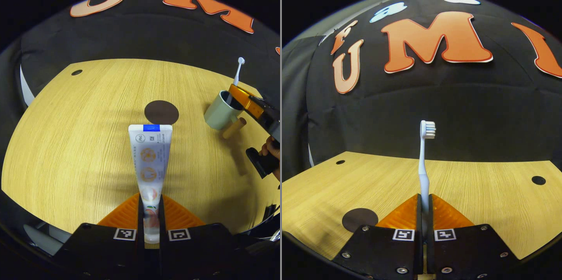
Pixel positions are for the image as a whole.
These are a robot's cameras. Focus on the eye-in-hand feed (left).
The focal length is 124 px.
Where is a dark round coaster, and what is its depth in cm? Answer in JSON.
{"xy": [161, 112], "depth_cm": 32.7}
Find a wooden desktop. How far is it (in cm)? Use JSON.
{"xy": [76, 148], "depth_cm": 26.5}
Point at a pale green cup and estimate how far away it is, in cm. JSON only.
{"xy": [221, 111], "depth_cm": 25.9}
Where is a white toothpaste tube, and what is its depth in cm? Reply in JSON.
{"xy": [150, 155], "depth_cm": 10.3}
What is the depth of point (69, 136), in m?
0.28
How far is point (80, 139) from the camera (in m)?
0.28
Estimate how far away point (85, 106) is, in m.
0.33
